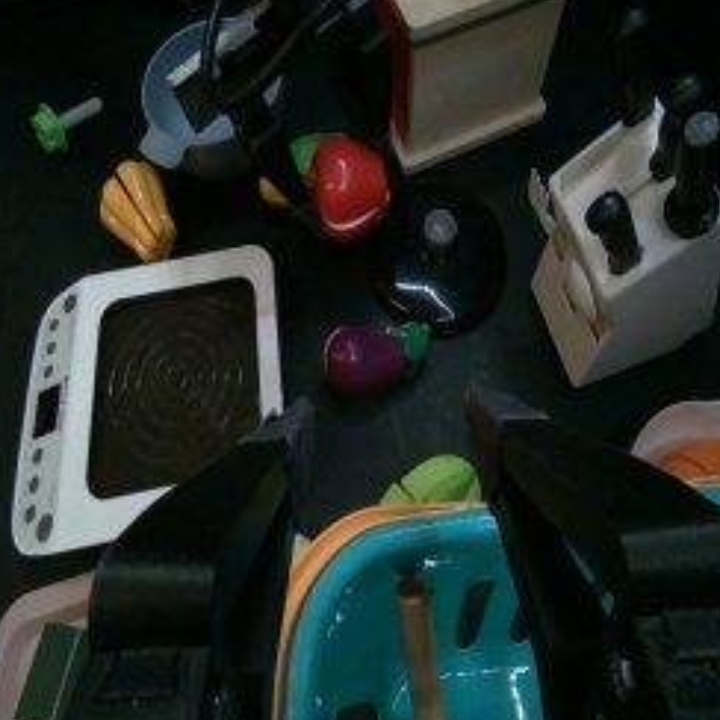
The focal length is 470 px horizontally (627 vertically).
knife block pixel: [653, 299]
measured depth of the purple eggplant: 32.4 cm.
